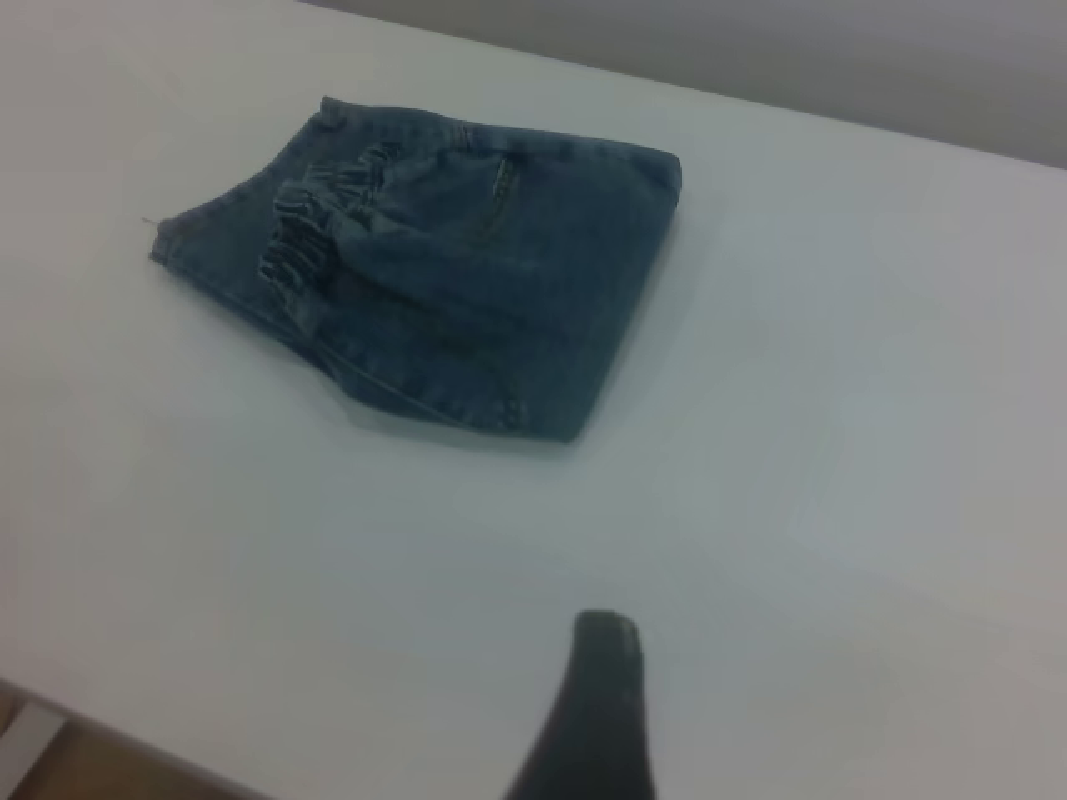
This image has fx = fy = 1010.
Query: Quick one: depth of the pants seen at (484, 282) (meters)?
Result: It's roughly 0.581 m from the lens.
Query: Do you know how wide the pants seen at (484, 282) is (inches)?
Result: About 11.8 in, judging by the image.
